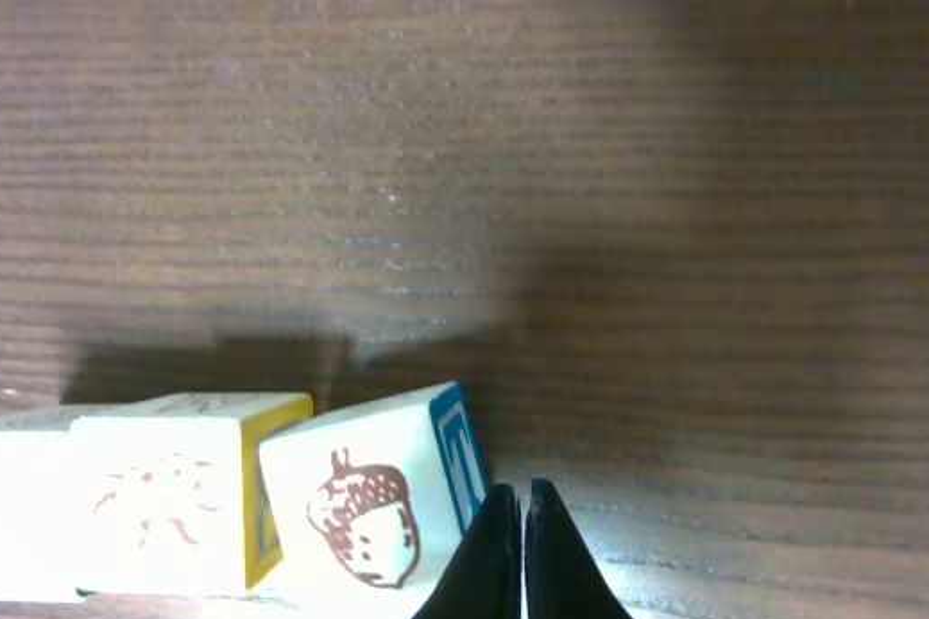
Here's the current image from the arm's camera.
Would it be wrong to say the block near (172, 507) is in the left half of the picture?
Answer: no
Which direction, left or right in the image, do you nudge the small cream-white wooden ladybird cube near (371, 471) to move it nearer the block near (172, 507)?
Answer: left
